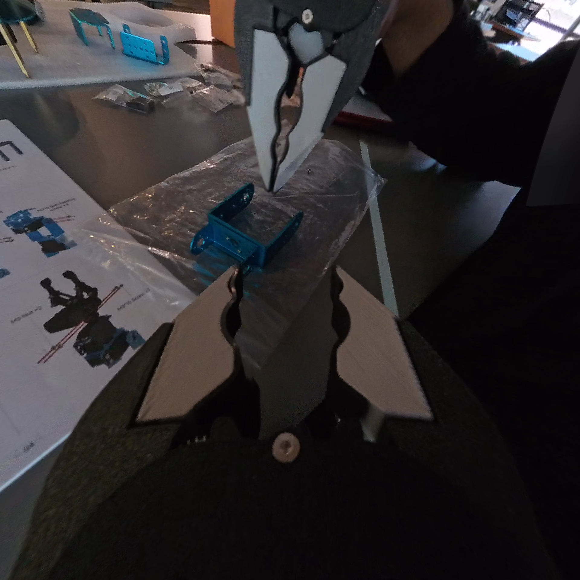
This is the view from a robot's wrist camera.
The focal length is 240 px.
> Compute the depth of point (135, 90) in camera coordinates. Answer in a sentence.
Relative to the camera, point (135, 90) sits at a depth of 309mm.
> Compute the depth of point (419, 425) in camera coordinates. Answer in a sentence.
Relative to the camera, point (419, 425) sits at a depth of 60mm.
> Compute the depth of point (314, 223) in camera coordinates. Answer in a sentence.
Relative to the camera, point (314, 223) sits at a depth of 244mm.
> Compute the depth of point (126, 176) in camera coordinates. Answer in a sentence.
Relative to the camera, point (126, 176) sits at a depth of 225mm.
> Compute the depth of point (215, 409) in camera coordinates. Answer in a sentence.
Relative to the camera, point (215, 409) sits at a depth of 66mm.
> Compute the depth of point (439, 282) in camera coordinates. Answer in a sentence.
Relative to the camera, point (439, 282) sits at a depth of 238mm.
